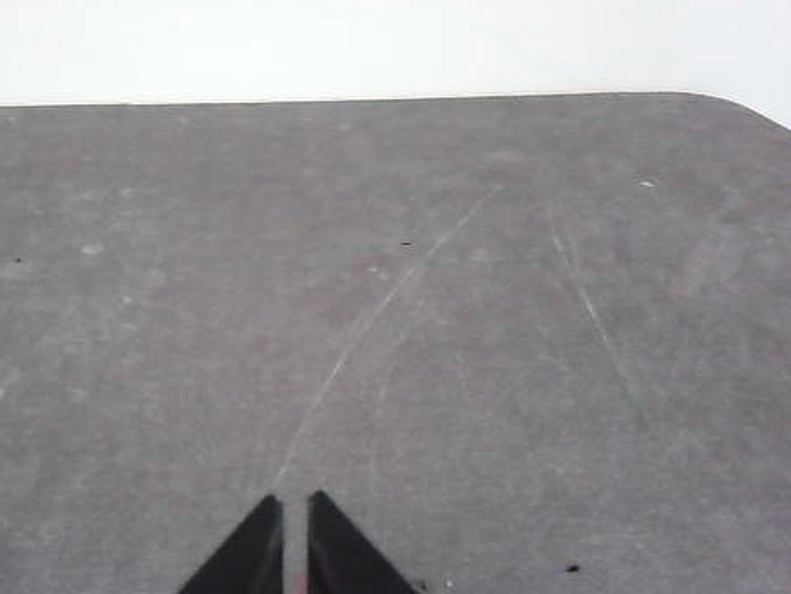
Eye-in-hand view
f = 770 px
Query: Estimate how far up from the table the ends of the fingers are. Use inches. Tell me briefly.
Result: The drop is 5 in.
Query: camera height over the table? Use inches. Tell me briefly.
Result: It's 8 in up.
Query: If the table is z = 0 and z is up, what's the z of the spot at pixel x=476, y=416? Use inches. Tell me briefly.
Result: It's 0 in up.
